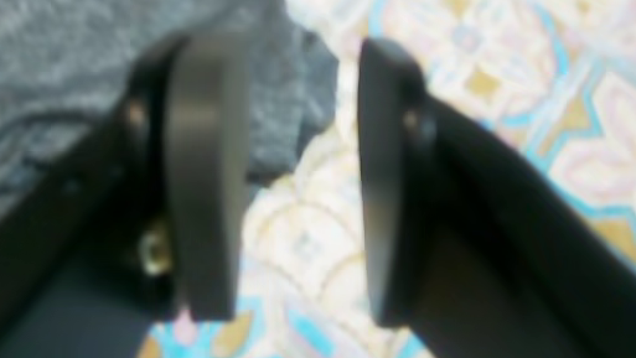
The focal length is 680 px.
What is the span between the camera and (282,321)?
9.61 inches

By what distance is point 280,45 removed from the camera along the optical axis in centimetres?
27.6

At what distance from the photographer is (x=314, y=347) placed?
0.243 metres

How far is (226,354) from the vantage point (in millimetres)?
235

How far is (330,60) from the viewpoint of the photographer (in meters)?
0.289

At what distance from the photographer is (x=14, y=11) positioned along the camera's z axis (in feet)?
0.840

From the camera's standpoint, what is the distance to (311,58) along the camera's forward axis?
0.934 feet

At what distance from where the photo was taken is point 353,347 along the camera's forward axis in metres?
0.245

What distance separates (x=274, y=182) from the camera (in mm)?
266
